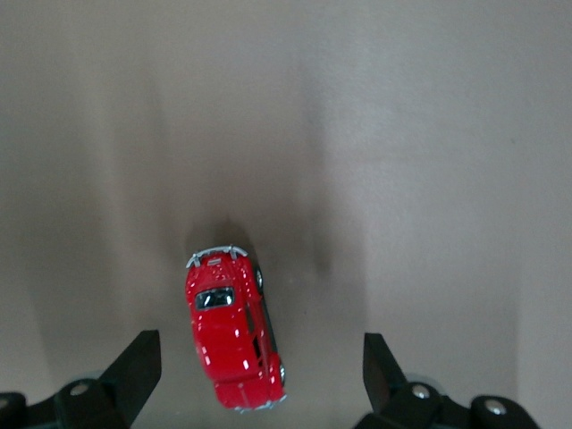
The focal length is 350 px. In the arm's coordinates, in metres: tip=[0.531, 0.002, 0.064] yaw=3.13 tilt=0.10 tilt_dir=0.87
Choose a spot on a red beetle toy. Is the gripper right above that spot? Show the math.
Red beetle toy: at (232, 335)
Going straight down, the gripper lands at: (277, 287)
Error right in the image ≈ -0.022 m
Error up in the image ≈ -0.014 m
Image right, in the arm's axes = (cos(yaw), sin(yaw)) = (cos(3.13), sin(3.13)) = (-1.000, 0.012)
Image up, in the arm's axes = (-sin(yaw), cos(yaw)) = (-0.012, -1.000)
Move = error right × image right + error up × image up = -0.022 × (-1.000, 0.012) + (-0.014) × (-0.012, -1.000) = (0.022, 0.014) m
New position = tip + move = (0.531, 0.002) + (0.022, 0.014) = (0.553, 0.016) m
Distance to move = √(0.022² + 0.014²) = 0.026 m
Lined up (within 0.02 m)? 0.026 ≥ 0.02, so no
